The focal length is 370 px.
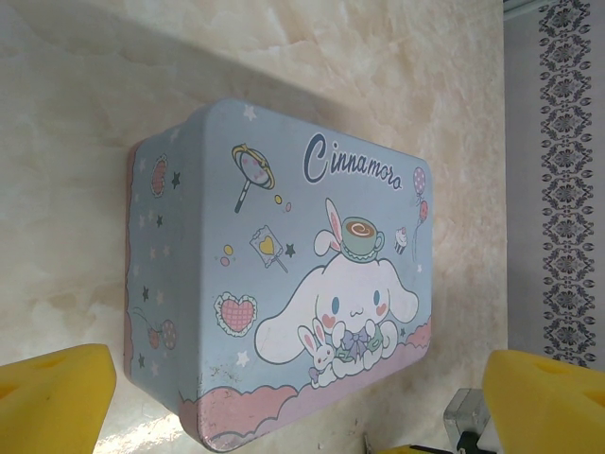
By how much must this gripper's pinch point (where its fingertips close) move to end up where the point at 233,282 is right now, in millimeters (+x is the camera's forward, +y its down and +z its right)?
(40, -15, -24)

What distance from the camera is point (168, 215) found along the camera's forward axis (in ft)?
0.47

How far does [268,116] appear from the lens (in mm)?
147

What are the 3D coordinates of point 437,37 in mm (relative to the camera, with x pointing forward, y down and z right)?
(433, -227, 166)

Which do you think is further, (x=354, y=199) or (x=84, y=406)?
(x=354, y=199)

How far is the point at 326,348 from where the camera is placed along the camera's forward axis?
171 mm

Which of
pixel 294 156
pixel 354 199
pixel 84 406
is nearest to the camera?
pixel 84 406

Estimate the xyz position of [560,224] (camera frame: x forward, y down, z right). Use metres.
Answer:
(0.627, -0.009, 0.449)

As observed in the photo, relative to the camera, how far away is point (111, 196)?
176 millimetres

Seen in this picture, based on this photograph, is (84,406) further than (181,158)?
No

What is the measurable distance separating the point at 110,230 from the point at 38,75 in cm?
7.2

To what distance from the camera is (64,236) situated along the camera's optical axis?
6.38 inches

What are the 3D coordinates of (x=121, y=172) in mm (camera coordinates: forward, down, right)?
(179, -28, -85)

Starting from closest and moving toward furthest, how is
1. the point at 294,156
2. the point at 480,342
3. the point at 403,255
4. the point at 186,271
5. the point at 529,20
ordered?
1. the point at 186,271
2. the point at 294,156
3. the point at 403,255
4. the point at 480,342
5. the point at 529,20

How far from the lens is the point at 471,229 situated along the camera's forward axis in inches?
19.66

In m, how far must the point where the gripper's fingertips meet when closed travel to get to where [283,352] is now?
0.06

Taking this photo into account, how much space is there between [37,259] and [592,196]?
29.23 inches

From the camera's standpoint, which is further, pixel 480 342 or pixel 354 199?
pixel 480 342

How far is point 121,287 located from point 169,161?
0.242 ft

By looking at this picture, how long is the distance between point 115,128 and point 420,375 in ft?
1.20

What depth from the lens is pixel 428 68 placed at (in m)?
0.42

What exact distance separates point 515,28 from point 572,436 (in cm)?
81.2

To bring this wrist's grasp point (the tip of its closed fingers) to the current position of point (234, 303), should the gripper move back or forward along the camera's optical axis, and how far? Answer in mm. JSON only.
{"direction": "forward", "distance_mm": 41}

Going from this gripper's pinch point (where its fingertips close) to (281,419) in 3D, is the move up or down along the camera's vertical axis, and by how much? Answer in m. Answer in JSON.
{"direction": "down", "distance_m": 0.043}

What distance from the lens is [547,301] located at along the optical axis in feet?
2.09

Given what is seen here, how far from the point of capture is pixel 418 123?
396 millimetres

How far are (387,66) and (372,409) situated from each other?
0.32 metres
